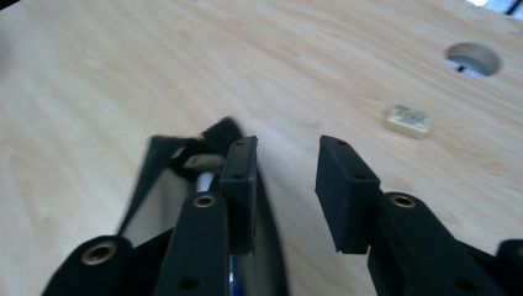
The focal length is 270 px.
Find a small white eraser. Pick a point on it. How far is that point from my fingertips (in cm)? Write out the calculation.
Where the fingertips would meet: pixel (282, 163), depth ≈ 11.2 cm
Small white eraser: pixel (408, 120), depth ≈ 22.9 cm
Ahead = object depth - fingertip depth = 22.9 - 11.2 = 11.7 cm
Right of the fingertips ≈ 11.8 cm
Down from the fingertips ≈ -3.0 cm
Total distance = sqrt(ahead^2 + right^2 + down^2) = sqrt(11.7^2 + 11.8^2 + (-3.0)^2) = 16.9 cm
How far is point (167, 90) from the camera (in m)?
0.288
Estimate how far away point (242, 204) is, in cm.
7.7
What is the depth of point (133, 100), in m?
0.286
